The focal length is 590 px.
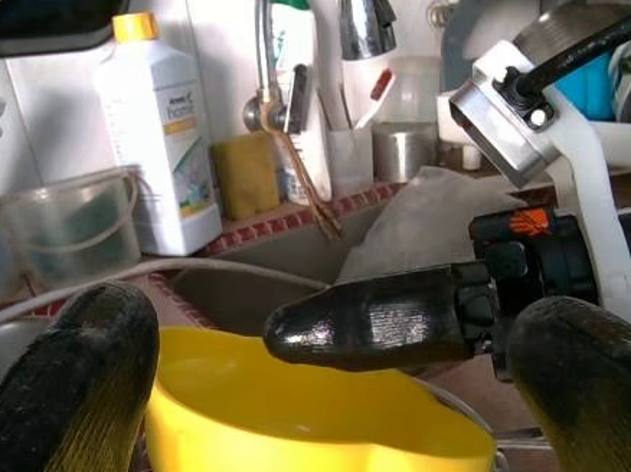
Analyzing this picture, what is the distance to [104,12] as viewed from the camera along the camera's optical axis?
0.53 m

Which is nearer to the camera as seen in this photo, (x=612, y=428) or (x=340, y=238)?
(x=612, y=428)

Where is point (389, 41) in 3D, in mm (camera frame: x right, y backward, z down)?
(64, -521, -170)

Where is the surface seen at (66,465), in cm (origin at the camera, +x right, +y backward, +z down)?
(-2.8, -6.2, 2.5)

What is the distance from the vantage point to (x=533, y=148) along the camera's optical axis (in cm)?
18.8

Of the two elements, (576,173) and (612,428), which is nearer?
(612,428)

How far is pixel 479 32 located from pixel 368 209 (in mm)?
284

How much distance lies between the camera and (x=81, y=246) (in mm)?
484

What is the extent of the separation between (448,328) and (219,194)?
51.5cm

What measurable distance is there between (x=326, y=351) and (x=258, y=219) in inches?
18.53

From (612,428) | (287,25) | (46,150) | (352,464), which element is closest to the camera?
(612,428)

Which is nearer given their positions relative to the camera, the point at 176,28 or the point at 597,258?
the point at 597,258

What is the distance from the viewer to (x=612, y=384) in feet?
0.24

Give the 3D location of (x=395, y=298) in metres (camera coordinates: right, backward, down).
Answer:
(0.025, -0.184, 0.020)

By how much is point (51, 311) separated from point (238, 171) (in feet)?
0.83

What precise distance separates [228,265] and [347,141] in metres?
0.22

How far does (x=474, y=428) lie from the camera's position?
0.19m

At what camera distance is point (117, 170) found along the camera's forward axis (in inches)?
20.72

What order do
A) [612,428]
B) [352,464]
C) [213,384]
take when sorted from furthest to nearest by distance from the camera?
[213,384] > [352,464] > [612,428]

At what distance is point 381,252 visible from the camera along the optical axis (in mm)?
640

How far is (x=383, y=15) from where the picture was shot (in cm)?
51.0

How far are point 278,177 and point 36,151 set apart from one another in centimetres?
27.1

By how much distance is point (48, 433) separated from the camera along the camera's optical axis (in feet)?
0.20
